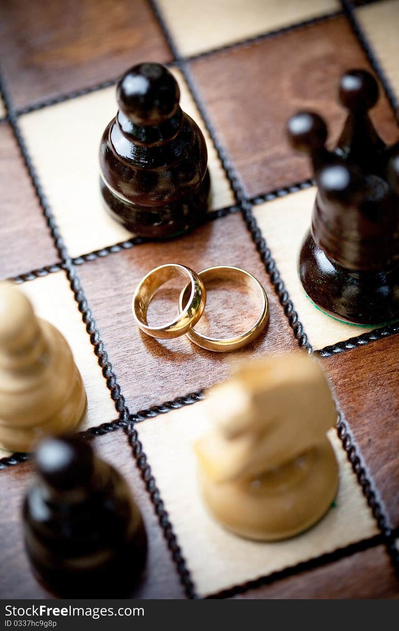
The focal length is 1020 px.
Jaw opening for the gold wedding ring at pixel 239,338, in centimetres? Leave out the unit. 2.1
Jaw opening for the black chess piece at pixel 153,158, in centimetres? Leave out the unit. 2.5
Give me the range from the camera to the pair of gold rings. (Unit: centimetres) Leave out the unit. 23.8
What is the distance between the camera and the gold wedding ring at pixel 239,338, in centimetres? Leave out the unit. 24.0
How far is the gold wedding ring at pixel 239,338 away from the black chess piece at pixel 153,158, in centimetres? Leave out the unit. 4.7
